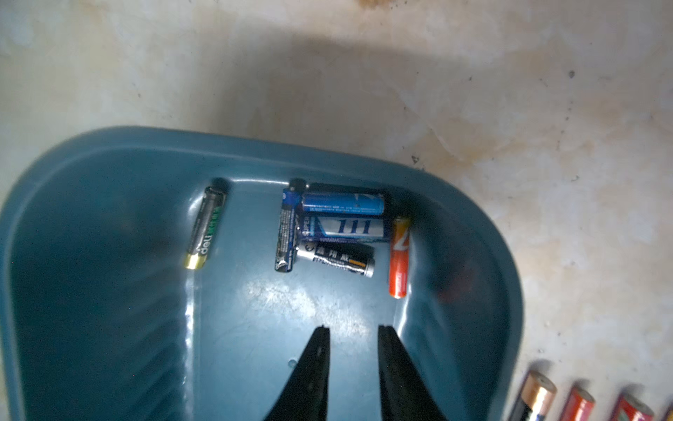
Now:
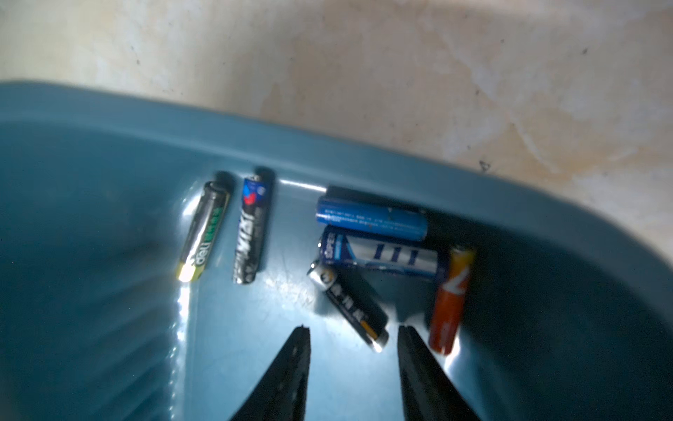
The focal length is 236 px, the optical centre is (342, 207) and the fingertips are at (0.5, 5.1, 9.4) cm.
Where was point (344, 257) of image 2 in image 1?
[317, 233]
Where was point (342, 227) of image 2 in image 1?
[322, 212]
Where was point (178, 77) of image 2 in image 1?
[175, 106]
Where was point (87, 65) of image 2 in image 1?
[93, 98]
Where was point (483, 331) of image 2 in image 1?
[424, 275]
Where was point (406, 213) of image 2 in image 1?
[368, 197]
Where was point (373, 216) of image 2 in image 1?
[344, 202]
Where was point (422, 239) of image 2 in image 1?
[380, 214]
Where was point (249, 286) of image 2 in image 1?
[246, 268]
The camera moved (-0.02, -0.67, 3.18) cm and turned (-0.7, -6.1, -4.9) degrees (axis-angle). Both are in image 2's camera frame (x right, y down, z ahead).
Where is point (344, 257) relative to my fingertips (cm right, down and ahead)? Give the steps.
In image 1: (317, 233)
Lens distortion: small
With the camera's turn undone = (317, 233) rotated by (0.7, 6.1, 4.9) degrees = (340, 229)
Shift in y = 229 − 257 = -28 px
Pixels from centre = 229 − 207 = 22 px
Depth = (focal length × move down − pixels from centre × move ahead) / shift = (236 × (-0.67) − 22 × 3.18) / (-28) = (-158.12 − 69.96) / (-28) = -228.08 / (-28) = 8.1 cm
Right of the camera = (x − centre x) × depth / focal length = (344 − 342) × 8.1 / 236 = 0.1 cm
Down from the camera = (y − centre y) × depth / focal length = (257 − 207) × 8.1 / 236 = 1.7 cm
Offset = (right, down, depth) − fingertips = (0.1, 1.7, 8.1) − (0.5, 5.1, 9.4) = (-0.4, -3.4, -1.3) cm
Between the fingers? no
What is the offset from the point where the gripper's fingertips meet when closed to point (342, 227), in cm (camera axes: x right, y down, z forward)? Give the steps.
In image 1: (322, 212)
Lens distortion: small
With the camera's turn undone = (322, 212) rotated by (0.7, 6.1, 4.9) degrees = (347, 208)
Shift in y = 208 − 227 = -19 px
Pixels from centre = 208 − 207 = 1 px
Depth = (focal length × move down − pixels from centre × move ahead) / shift = (236 × (-0.67) − 1 × 3.18) / (-19) = (-158.12 − 3.18) / (-19) = -161.3 / (-19) = 8.5 cm
Right of the camera = (x − centre x) × depth / focal length = (342 − 342) × 8.5 / 236 = 0.0 cm
Down from the camera = (y − centre y) × depth / focal length = (227 − 207) × 8.5 / 236 = 0.7 cm
Offset = (right, down, depth) − fingertips = (0.0, 0.7, 8.5) − (0.5, 5.1, 9.4) = (-0.5, -4.4, -0.9) cm
Between the fingers? no
